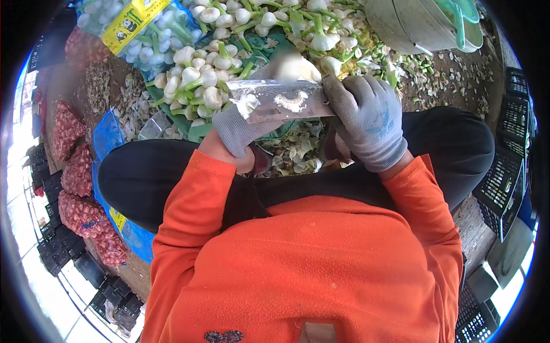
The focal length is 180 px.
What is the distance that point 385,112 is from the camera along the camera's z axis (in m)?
0.144

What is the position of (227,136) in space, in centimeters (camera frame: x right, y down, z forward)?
(-4.7, -4.3, 18.0)

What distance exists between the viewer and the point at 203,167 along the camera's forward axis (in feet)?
0.629

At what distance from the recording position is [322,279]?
11.9 centimetres

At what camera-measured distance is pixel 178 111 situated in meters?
0.524

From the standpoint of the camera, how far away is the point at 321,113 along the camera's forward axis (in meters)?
0.153

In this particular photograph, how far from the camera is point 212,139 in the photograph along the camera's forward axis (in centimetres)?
19.2

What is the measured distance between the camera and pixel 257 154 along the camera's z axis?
1.755 ft

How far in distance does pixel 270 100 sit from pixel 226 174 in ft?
0.382

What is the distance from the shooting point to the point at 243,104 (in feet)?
0.423

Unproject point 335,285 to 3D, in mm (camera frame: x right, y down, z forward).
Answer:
(50, 85, 114)

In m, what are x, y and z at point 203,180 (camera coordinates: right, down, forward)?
(-0.081, 0.003, 0.197)

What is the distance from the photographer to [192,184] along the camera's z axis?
0.648 feet
